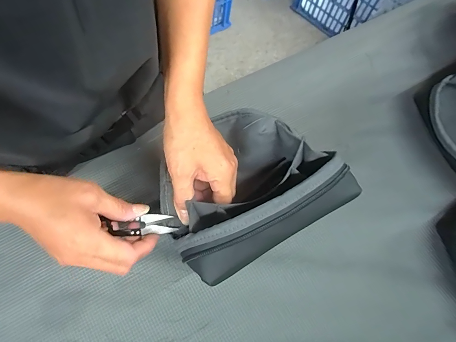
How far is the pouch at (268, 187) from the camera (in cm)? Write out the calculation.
Edges: (181, 258), (341, 158)
True size ~ 18.0 cm
Apparent size = sqrt((341 - 181)**2 + (258 - 158)**2) = 189 px
Focal length ~ 290 px
Depth = focal length * true size / apparent size = 290 * 18.0 / 189 = 27.6 cm
